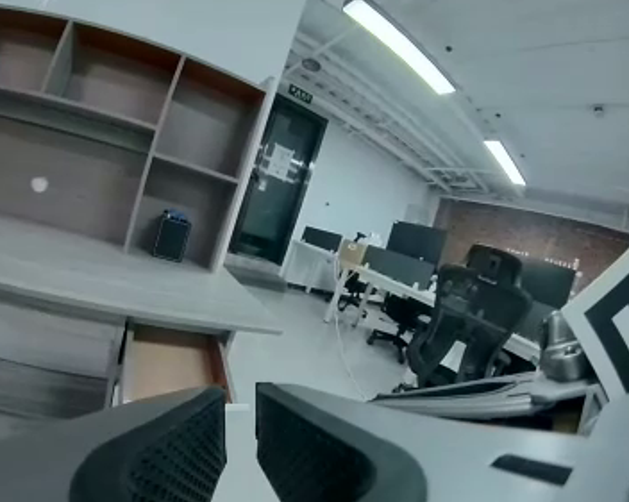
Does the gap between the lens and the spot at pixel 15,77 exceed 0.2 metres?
Yes.
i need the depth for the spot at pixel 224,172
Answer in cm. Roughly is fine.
The spot at pixel 224,172 sits about 80 centimetres away.
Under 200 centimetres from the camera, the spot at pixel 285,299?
No.
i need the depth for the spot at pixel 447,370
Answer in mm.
Roughly 1419 millimetres.
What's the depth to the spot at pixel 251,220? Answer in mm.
3851 millimetres or so.
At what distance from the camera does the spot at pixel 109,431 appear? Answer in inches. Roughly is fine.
It's 2 inches away.
